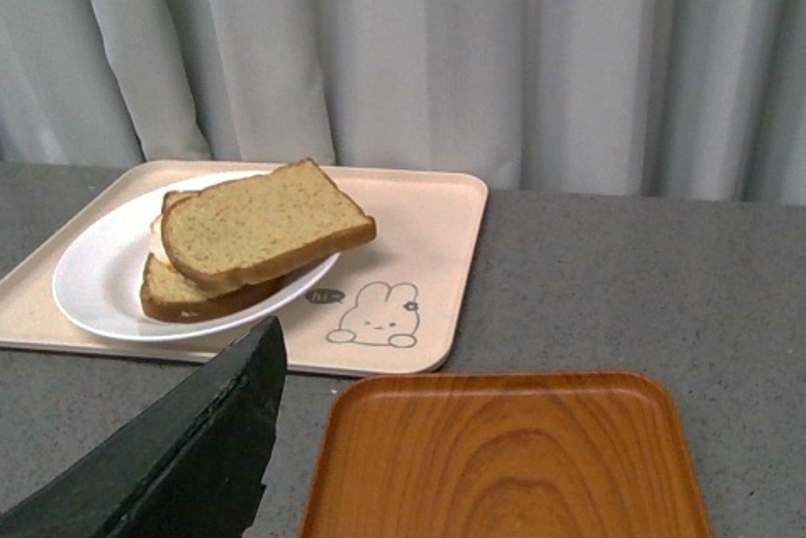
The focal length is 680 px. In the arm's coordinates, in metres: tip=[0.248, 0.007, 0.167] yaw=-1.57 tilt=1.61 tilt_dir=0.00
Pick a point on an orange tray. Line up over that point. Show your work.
Orange tray: at (457, 477)
Going straight down, the gripper lands: below the image
Error right in the image ≈ -0.039 m
Error up in the image ≈ 0.197 m
Image right, in the arm's axes = (cos(yaw), sin(yaw)) = (cos(-1.57), sin(-1.57)) = (0.001, -1.000)
Image up, in the arm's axes = (-sin(yaw), cos(yaw)) = (1.000, 0.001)
Move = error right × image right + error up × image up = -0.039 × (0.001, -1.000) + 0.197 × (1.000, 0.001) = (0.197, 0.039) m
New position = tip + move = (0.248, 0.007) + (0.197, 0.039) = (0.445, 0.046) m
Distance to move = √(0.197² + 0.039²) = 0.201 m
Lined up to begin with (within 0.02 m)? 0.201 ≥ 0.02, so no
